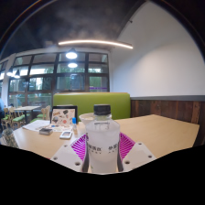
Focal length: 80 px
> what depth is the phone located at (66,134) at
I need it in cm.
About 38.4 cm
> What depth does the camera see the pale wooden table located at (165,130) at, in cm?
About 36.5 cm
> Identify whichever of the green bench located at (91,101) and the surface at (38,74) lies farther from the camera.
The surface at (38,74)
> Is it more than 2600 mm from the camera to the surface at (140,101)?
No
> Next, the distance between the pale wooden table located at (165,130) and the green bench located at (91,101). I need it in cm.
About 99.9 cm
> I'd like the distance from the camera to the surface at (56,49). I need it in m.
About 2.408 m
